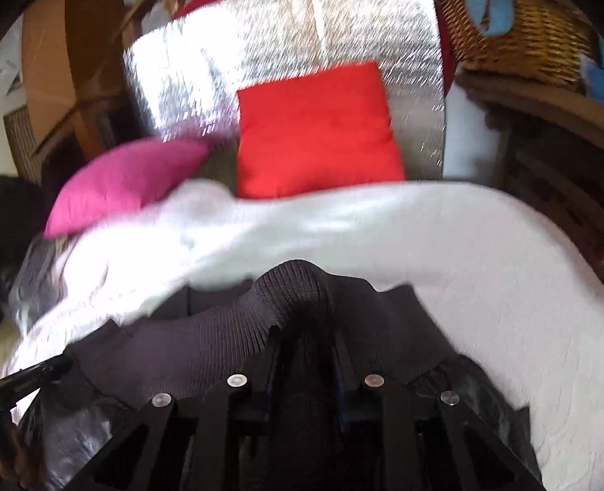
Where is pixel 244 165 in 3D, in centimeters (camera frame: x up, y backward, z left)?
(19.2, -56.8, 13.5)

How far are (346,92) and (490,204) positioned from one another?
407 mm

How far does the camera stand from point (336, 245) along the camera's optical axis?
0.309 meters

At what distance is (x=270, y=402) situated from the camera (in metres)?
0.069

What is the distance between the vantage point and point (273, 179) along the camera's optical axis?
52.9 cm

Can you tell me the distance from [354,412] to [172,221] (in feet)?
1.396

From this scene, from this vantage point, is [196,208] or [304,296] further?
[196,208]

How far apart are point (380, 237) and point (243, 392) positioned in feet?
0.912

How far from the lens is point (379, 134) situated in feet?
1.617

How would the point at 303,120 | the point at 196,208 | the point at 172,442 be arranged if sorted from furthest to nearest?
1. the point at 303,120
2. the point at 196,208
3. the point at 172,442

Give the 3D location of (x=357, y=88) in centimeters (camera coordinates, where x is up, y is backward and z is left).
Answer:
(38.3, -51.3, -13.2)

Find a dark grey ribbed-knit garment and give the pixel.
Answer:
(231,337)

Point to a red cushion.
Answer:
(316, 130)

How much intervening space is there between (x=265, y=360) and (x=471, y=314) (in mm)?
219

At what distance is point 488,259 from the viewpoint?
0.835 feet

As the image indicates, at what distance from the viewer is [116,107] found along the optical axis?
60.8 centimetres

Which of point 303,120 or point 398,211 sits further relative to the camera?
point 303,120

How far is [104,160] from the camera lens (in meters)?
0.419

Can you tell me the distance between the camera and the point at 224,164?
689 millimetres
